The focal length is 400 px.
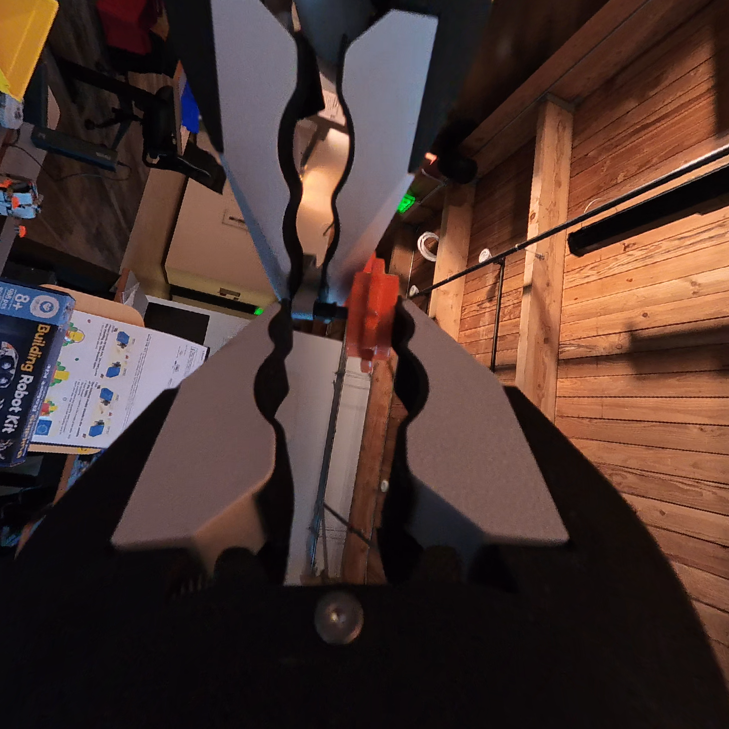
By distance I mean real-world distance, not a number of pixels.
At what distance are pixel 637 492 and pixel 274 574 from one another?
2485mm

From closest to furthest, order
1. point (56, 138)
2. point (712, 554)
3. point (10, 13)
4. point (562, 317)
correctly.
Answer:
point (10, 13) < point (56, 138) < point (712, 554) < point (562, 317)

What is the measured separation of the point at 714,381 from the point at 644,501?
2.263 feet

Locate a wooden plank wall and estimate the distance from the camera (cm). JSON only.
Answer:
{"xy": [644, 324], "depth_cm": 235.3}

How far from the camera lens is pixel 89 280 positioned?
1912 mm

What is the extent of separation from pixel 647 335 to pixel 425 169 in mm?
2770

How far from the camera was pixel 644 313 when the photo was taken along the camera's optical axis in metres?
2.36

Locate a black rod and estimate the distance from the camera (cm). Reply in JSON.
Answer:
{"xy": [696, 189], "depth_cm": 179.8}

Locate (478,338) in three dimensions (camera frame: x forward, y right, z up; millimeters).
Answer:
(3731, 1029, 262)

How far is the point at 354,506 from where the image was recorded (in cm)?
499.2

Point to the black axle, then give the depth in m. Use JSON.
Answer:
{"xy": [329, 311], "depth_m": 0.146}

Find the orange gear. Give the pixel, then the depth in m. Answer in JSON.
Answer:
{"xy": [371, 313], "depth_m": 0.128}

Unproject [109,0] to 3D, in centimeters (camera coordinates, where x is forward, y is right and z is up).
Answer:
(242.4, -170.5, 243.1)

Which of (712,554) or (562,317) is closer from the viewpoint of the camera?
(712,554)

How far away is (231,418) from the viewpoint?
0.278ft

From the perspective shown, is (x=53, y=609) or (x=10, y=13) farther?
(x=10, y=13)

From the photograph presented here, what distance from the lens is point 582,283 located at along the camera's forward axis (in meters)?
2.78

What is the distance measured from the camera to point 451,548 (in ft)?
0.21

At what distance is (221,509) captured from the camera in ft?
0.22

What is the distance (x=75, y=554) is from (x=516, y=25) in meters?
3.50

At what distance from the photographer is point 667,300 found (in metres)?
2.26
